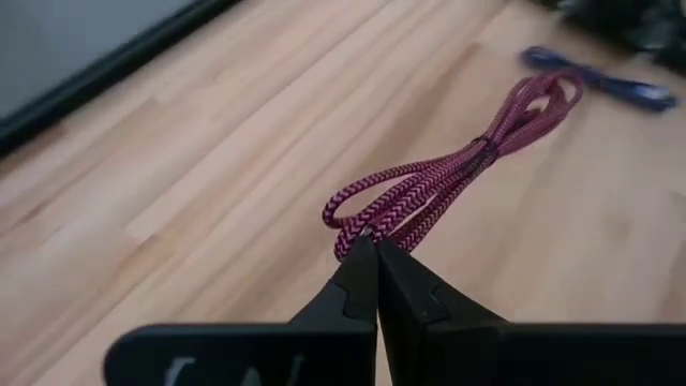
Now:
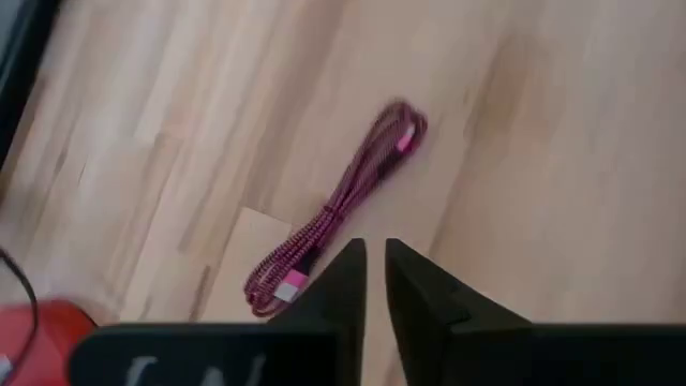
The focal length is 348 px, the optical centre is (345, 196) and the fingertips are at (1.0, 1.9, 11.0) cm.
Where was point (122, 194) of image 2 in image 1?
[85, 276]
